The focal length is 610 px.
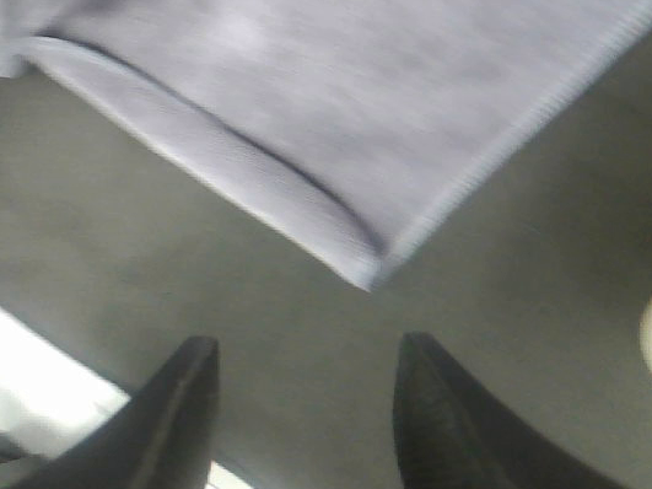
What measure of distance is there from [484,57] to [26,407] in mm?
534

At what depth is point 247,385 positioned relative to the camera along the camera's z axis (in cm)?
37.5

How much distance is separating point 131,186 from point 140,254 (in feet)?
0.141

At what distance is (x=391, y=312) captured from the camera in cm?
34.8

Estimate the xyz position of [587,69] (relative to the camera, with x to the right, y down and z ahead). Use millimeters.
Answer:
(129, -86, 307)

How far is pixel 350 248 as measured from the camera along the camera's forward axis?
347 mm

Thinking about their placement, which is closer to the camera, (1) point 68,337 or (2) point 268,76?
(2) point 268,76

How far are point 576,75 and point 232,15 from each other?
0.186 meters

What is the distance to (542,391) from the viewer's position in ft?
1.100

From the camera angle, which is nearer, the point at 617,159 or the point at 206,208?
the point at 617,159

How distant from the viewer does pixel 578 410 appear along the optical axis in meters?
0.332

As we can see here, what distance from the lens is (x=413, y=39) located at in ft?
1.062

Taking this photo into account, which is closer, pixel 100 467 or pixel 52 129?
pixel 100 467

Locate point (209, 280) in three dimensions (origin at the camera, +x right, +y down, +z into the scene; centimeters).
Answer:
(-7.1, 2.2, 37.1)

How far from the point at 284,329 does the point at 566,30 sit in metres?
0.220

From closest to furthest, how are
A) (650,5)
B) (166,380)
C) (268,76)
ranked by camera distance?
(166,380), (650,5), (268,76)

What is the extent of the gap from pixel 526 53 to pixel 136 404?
28.4 cm

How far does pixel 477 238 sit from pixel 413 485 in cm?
23.6

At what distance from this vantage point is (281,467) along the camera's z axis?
37.8 cm

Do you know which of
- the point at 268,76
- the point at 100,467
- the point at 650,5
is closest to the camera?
the point at 100,467

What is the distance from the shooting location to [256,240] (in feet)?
1.183

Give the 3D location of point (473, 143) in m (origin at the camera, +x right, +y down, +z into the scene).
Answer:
(0.077, -0.053, 0.324)

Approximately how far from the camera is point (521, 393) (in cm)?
33.8
